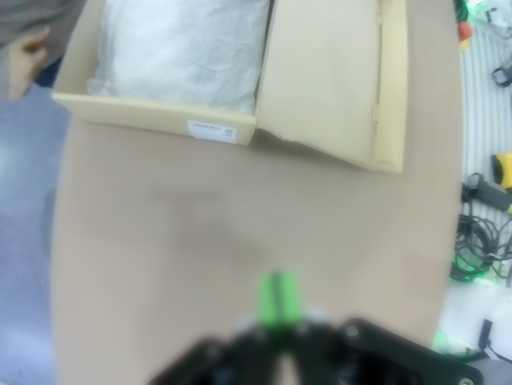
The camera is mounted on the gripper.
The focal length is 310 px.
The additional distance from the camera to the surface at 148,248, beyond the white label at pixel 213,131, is 2 inches.
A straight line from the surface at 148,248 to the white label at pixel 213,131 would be 7 inches long.
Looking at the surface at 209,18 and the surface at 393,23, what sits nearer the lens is the surface at 209,18.
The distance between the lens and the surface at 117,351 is 15 inches.
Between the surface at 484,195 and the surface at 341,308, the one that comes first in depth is the surface at 341,308.
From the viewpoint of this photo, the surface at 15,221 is 45 inches away.
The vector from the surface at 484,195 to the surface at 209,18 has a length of 25 inches.
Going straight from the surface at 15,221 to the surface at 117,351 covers 47 inches.
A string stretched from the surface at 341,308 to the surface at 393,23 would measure 18 inches.
